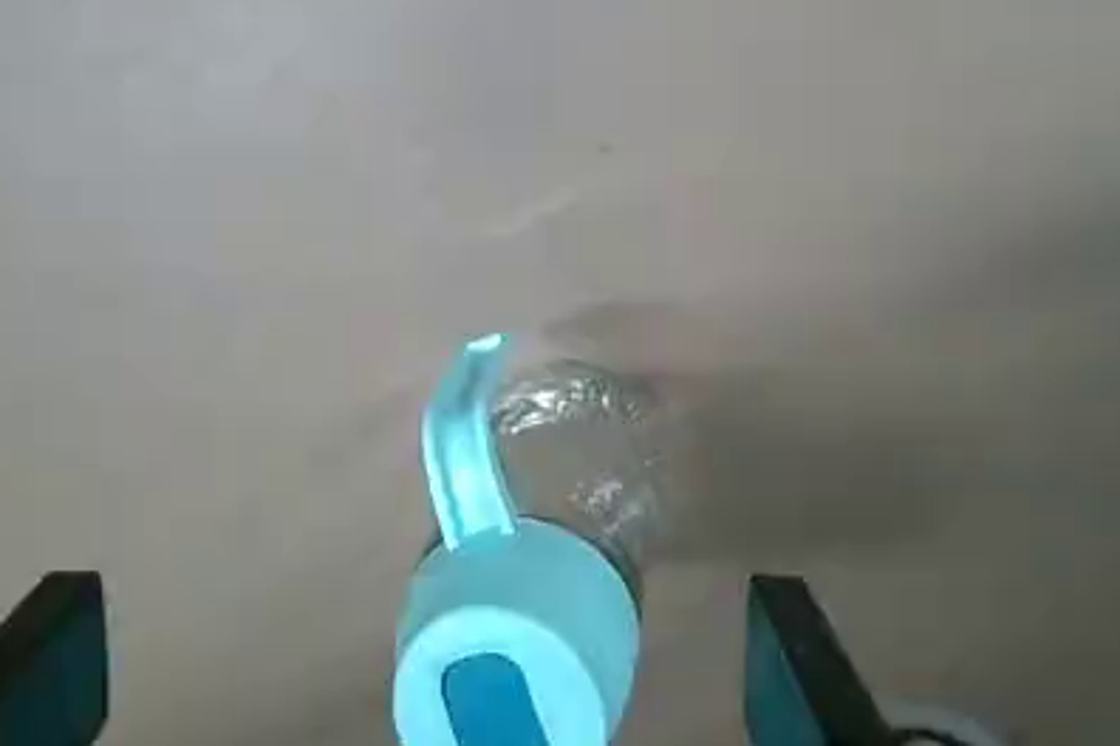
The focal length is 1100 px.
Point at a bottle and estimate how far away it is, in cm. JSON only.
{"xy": [516, 673], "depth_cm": 26.7}
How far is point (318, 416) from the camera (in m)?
0.474
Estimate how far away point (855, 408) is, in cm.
44.0
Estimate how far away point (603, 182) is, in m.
0.442
